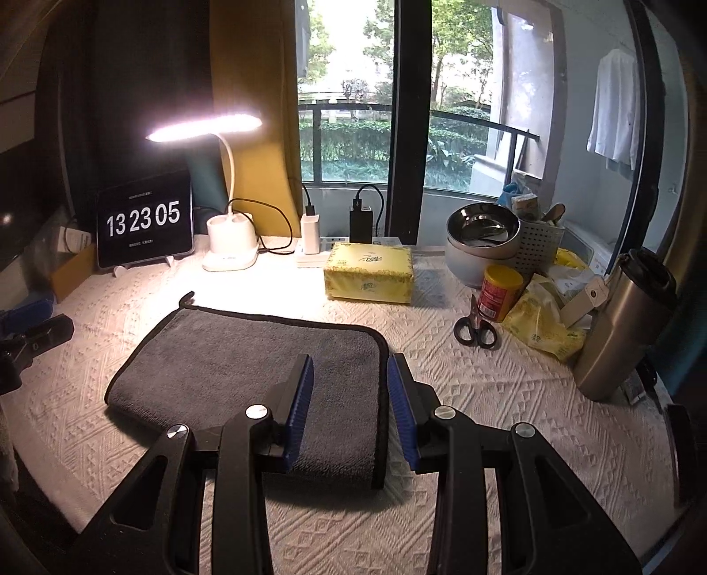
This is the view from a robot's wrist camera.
Does the yellow tissue box at (371, 272) measure wider than 9 inches across?
No.
In three-dimensional space, how far apart are the lamp at (232, 234) and the grey towel at (204, 364)? [inches] Round it.
11
Which has the lower depth value, the yellow tissue box at (371, 272) or the lamp at (232, 234)?
yellow tissue box
what is distance of the grey towel at (204, 364) to the camera
[inches] Round it.
10
